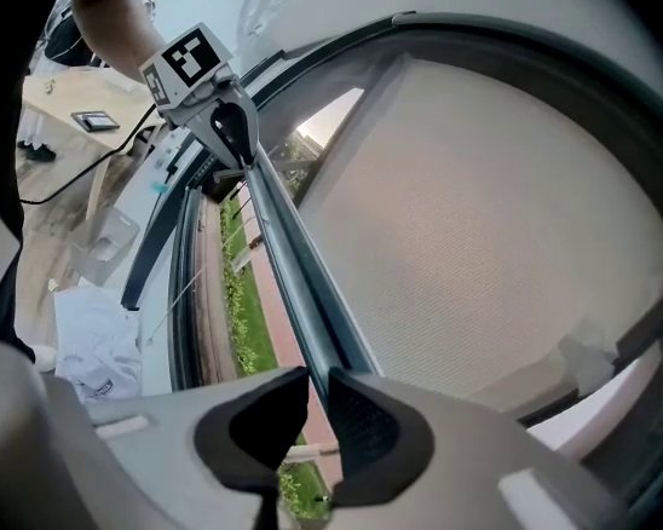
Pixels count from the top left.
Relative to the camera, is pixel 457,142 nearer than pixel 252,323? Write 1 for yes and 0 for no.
1
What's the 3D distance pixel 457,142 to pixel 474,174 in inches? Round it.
3 inches
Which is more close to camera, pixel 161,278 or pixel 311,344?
Pixel 311,344
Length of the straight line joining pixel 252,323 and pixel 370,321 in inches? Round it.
177 inches
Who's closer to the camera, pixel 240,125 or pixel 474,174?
Pixel 240,125
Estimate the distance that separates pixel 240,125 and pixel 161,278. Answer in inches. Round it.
25 inches
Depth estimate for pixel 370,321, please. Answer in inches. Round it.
16 inches
